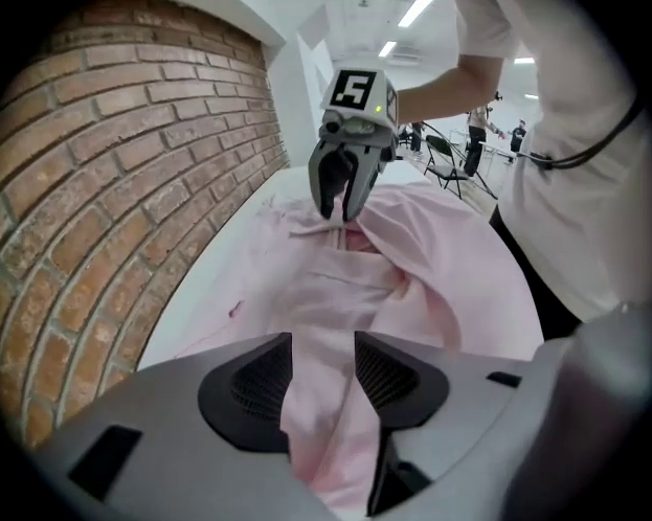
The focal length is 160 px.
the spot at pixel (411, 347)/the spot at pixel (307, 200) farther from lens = the spot at pixel (307, 200)
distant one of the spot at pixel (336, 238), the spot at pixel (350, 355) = the spot at pixel (336, 238)
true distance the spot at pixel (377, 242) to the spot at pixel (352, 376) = 181 mm
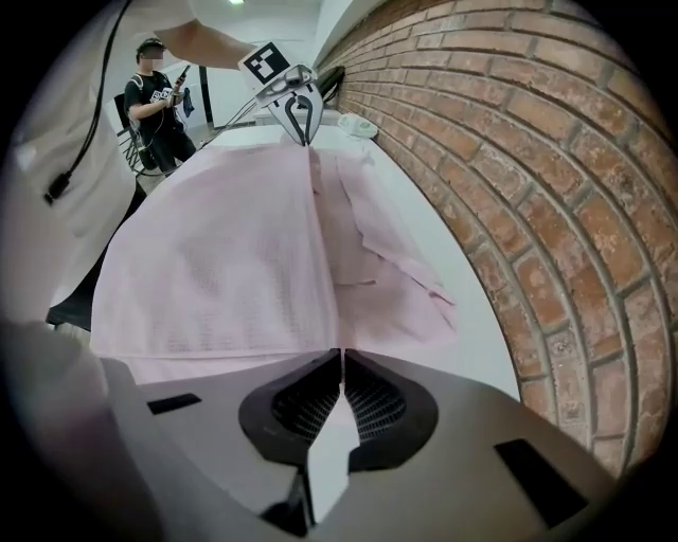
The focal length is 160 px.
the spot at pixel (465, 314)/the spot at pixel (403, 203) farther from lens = the spot at pixel (403, 203)
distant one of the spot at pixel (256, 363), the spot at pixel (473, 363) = the spot at pixel (473, 363)
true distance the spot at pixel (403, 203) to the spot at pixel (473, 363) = 283 mm
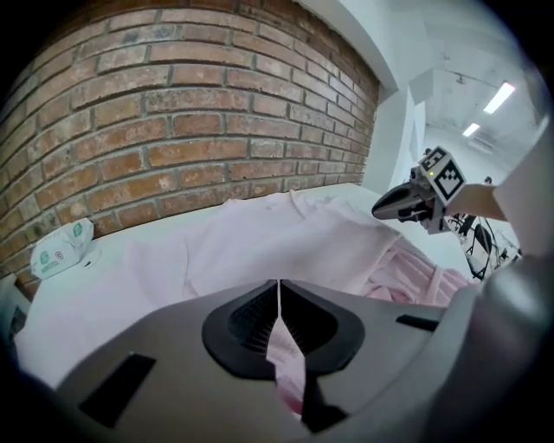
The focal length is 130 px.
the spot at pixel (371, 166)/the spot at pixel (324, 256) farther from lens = the spot at pixel (371, 166)
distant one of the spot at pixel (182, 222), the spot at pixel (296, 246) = the spot at pixel (182, 222)
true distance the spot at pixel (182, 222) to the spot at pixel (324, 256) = 278 mm
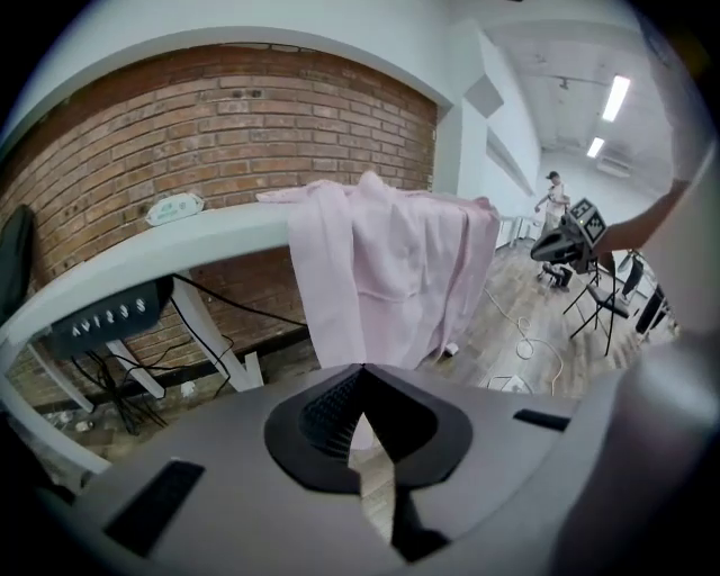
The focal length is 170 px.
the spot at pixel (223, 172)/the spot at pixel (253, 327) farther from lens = the spot at pixel (253, 327)
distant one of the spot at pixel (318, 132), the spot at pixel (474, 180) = the spot at pixel (474, 180)
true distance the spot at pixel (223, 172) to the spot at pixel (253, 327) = 690 mm
